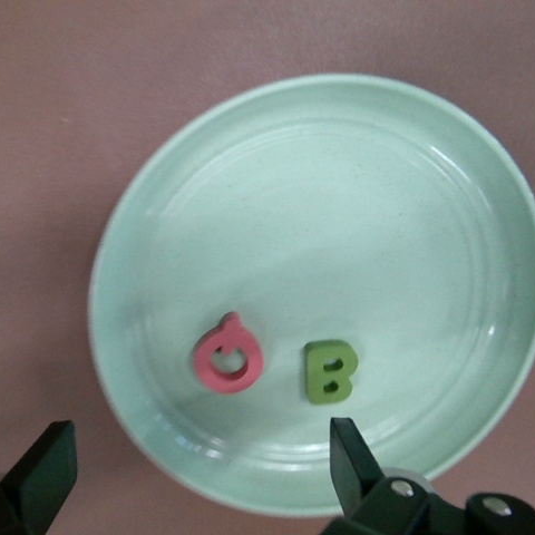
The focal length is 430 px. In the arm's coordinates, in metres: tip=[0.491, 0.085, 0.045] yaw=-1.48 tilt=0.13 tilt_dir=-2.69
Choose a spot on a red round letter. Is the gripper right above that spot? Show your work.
Red round letter: pixel (229, 357)
Spot straight below the gripper: (203, 374)
Error right in the image: about 0.013 m
Error up in the image: about 0.007 m
Image right, in the arm's axes = (cos(yaw), sin(yaw)) = (cos(-1.48), sin(-1.48)) = (0.091, -0.996)
Image up, in the arm's axes = (-sin(yaw), cos(yaw)) = (0.996, 0.091)
Move = error right * image right + error up * image up = 0.013 * (0.091, -0.996) + 0.007 * (0.996, 0.091) = (0.008, -0.012) m
Target = tip + move = (0.491, 0.085) + (0.008, -0.012) = (0.499, 0.073) m
Distance to move = sqrt(0.008^2 + (-0.012)^2) = 0.014 m
Lined up (within 0.02 m)? 0.014 < 0.02, so yes
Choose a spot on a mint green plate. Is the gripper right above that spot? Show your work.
Mint green plate: pixel (451, 200)
Spot straight below the gripper: (203, 374)
Error right in the image: about 0.114 m
Error up in the image: about 0.080 m
Image right, in the arm's axes = (cos(yaw), sin(yaw)) = (cos(-1.48), sin(-1.48)) = (0.091, -0.996)
Image up, in the arm's axes = (-sin(yaw), cos(yaw)) = (0.996, 0.091)
Move = error right * image right + error up * image up = 0.114 * (0.091, -0.996) + 0.080 * (0.996, 0.091) = (0.090, -0.106) m
Target = tip + move = (0.491, 0.085) + (0.090, -0.106) = (0.581, -0.021) m
Distance to move = sqrt(0.090^2 + (-0.106)^2) = 0.139 m
Lined up (within 0.02 m)? 0.139 >= 0.02, so no
